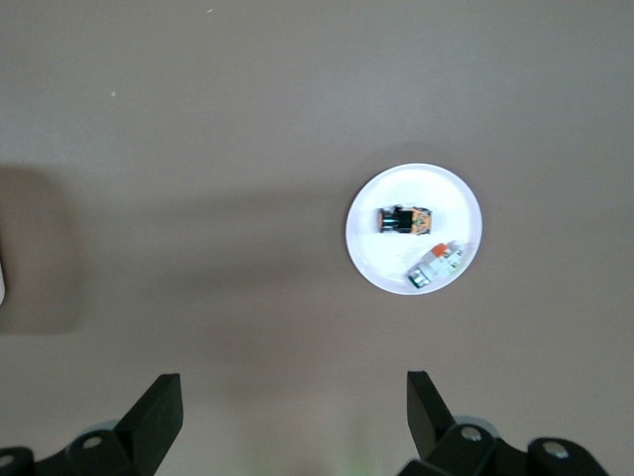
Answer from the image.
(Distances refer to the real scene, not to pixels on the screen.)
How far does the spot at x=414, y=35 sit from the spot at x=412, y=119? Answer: About 10.3 cm.
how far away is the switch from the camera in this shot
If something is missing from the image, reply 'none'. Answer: none
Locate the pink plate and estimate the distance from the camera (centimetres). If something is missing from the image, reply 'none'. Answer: x=381, y=256, 55.0 cm
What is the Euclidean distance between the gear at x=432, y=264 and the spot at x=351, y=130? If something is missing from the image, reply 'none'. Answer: none
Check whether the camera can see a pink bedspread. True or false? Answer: False.
